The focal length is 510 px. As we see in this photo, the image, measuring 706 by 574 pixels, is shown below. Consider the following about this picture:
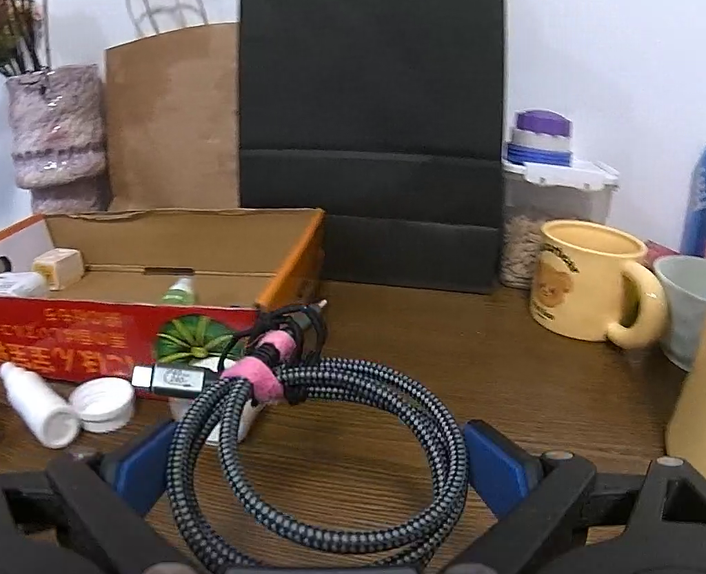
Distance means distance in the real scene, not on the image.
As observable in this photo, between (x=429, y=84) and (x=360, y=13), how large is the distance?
3.60 inches

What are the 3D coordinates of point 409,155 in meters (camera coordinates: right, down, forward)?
(0.052, -0.119, 0.454)

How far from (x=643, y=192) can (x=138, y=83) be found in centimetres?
61.0

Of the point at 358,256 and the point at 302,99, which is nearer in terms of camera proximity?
the point at 302,99

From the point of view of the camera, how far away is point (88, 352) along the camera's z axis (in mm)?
297

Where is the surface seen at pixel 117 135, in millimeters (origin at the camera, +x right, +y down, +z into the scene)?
(-292, -192, 574)

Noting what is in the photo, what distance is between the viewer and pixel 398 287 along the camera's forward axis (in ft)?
1.619

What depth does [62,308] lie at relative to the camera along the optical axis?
0.285m

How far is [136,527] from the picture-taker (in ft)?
0.209

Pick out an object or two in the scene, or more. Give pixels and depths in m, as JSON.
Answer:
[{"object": "red cardboard box", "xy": [80, 338], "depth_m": 0.293}, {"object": "pink strap", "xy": [263, 370], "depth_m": 0.154}, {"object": "brown worktop", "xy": [562, 379], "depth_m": 0.337}]

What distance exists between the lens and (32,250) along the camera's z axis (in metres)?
0.482

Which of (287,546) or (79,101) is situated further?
(79,101)

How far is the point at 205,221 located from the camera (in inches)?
19.50

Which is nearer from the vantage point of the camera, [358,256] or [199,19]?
[358,256]

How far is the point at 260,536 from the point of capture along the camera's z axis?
212 millimetres

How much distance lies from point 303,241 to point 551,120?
0.252m

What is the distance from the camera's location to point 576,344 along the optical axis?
1.265ft

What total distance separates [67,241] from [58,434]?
0.335 meters
